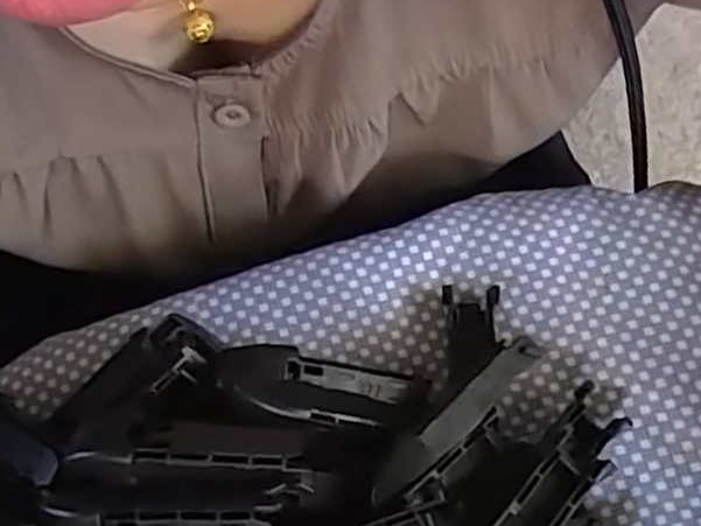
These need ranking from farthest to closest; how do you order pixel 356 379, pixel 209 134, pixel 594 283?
1. pixel 209 134
2. pixel 594 283
3. pixel 356 379

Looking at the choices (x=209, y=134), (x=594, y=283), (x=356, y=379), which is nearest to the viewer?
(x=356, y=379)

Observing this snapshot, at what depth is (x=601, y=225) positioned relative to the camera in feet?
0.91

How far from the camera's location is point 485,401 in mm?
234

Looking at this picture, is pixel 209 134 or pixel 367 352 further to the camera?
pixel 209 134

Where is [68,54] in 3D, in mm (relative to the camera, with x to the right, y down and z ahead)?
(-91, -67, 257)

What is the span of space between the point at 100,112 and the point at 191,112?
0.106 feet

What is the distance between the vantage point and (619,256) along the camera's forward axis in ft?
0.89

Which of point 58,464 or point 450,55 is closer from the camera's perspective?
point 58,464

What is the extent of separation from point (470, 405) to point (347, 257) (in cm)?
7.2

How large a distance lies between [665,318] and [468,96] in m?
0.10

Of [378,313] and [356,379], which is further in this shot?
[378,313]

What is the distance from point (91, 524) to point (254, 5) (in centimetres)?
17.3

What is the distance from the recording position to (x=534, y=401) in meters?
0.26

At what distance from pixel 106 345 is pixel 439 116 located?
0.481 ft

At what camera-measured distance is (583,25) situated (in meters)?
0.26

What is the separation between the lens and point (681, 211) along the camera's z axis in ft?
0.91

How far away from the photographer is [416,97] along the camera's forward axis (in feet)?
0.94

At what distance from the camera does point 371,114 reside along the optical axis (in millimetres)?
282

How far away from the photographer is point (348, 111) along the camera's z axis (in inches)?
11.05

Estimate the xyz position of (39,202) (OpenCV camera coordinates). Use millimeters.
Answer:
(-111, -22, 283)

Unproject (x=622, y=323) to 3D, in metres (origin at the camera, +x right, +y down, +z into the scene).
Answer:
(0.088, 0.020, 0.263)

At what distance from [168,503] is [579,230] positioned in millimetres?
161
